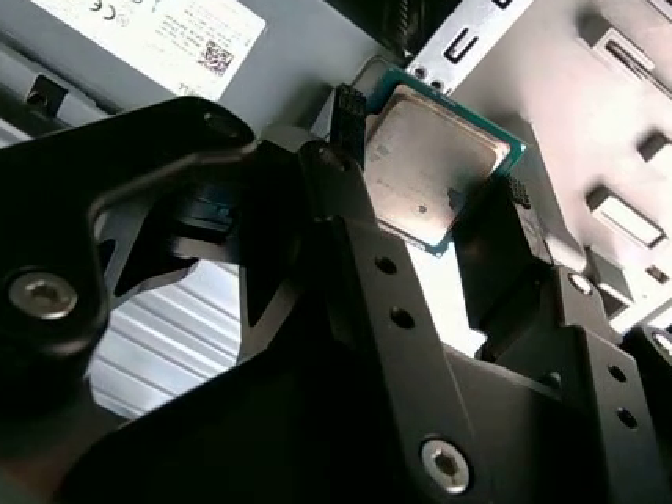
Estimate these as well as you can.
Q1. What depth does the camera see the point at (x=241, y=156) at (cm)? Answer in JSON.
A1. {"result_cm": 10.6}

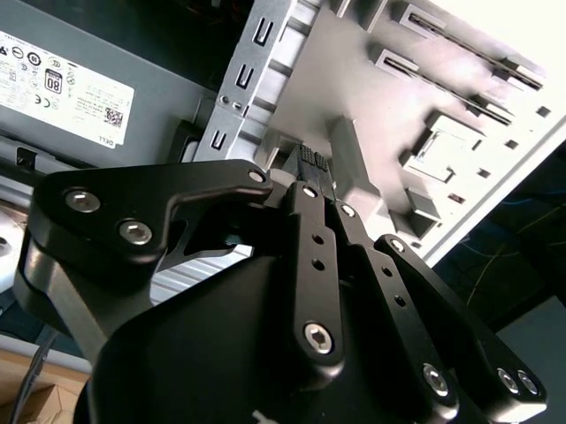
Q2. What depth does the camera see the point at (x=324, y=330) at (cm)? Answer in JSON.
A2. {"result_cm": 6.9}

